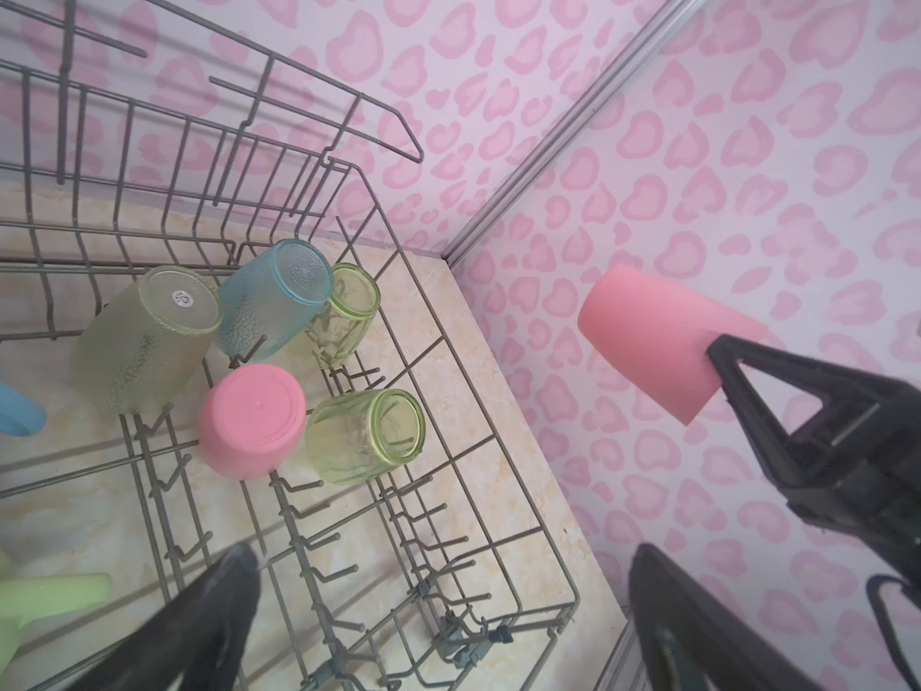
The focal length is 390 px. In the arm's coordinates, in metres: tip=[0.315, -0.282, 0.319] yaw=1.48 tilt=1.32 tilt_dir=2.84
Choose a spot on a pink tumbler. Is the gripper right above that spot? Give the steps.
Pink tumbler: pixel (252, 419)
Going straight down, the gripper lands at: (152, 690)
Error right in the picture ≈ -0.024 m, after correcting for the viewing angle (in raw pixels, the point is right of the landing spot)
Error up in the picture ≈ 0.119 m
Picture right, in the arm's axes = (cos(yaw), sin(yaw)) = (cos(1.48), sin(1.48)) = (0.091, 0.996)
Picture up, in the arm's axes = (-sin(yaw), cos(yaw)) = (-0.996, 0.091)
Move = error right * picture right + error up * picture up = -0.024 * (0.091, 0.996) + 0.119 * (-0.996, 0.091) = (-0.121, -0.013) m
New position = tip + move = (0.315, -0.282) + (-0.121, -0.013) = (0.194, -0.295) m
Distance to move = sqrt((-0.121)^2 + (-0.013)^2) = 0.122 m
Lined up (within 0.02 m)? 0.122 >= 0.02, so no
